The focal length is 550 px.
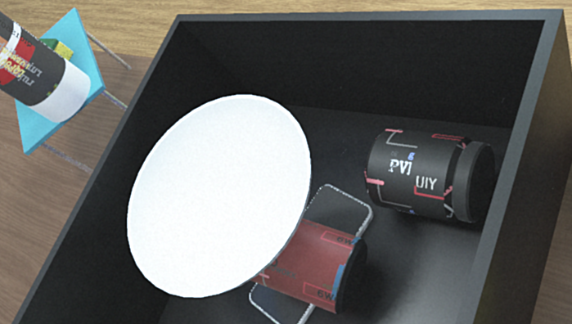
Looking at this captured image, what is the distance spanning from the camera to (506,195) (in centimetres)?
33.8

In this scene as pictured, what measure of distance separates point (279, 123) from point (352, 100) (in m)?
0.137

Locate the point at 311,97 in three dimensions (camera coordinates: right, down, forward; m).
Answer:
(0.031, -0.077, 0.657)

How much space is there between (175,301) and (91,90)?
0.955ft

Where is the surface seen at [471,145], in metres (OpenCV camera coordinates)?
(0.163, -0.015, 0.475)

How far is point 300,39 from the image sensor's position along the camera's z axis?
1.776 ft

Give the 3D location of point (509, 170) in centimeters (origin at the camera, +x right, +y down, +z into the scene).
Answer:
(14.3, 0.5, 34.4)

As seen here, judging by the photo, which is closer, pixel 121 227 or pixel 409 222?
pixel 409 222

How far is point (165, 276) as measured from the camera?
1.625 feet

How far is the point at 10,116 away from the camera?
3.472 feet

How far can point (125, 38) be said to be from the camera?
7.596 feet

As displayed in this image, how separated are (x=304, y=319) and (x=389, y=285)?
9.4 cm

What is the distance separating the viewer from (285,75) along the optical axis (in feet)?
2.066

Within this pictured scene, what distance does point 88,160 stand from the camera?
34.21 inches

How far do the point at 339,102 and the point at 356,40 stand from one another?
0.142 meters

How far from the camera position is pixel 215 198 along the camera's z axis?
21.47 inches

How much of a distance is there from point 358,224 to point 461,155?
0.462ft

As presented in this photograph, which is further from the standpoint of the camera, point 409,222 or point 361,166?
point 361,166

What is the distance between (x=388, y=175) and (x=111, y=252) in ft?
0.988

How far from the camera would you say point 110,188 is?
57.0 centimetres
